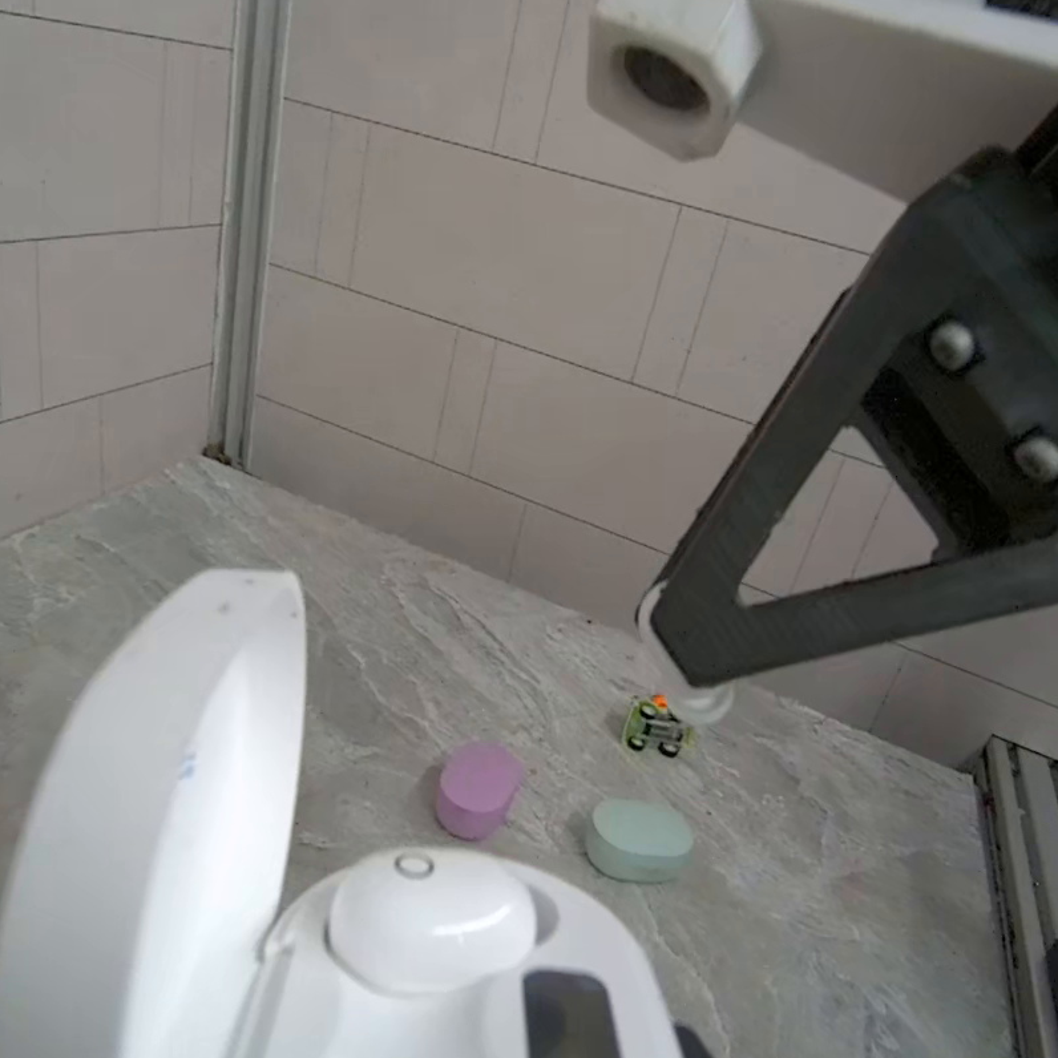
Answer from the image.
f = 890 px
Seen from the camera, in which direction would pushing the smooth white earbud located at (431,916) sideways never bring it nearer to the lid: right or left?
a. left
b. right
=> b
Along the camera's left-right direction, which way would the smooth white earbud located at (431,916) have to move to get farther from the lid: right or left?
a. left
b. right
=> b
